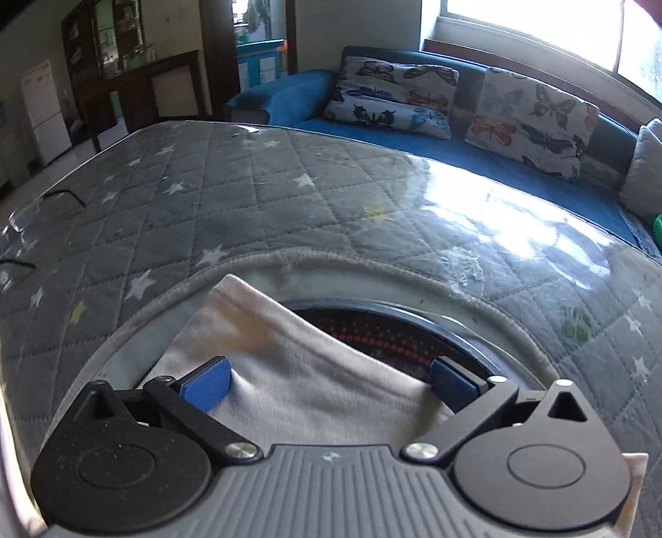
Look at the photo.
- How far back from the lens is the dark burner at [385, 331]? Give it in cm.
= 17.1
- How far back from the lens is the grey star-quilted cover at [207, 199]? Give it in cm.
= 26.4
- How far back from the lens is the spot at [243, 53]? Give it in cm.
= 226.6
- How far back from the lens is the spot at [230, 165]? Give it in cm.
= 31.1
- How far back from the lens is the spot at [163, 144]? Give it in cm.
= 38.5
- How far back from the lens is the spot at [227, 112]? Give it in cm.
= 111.7
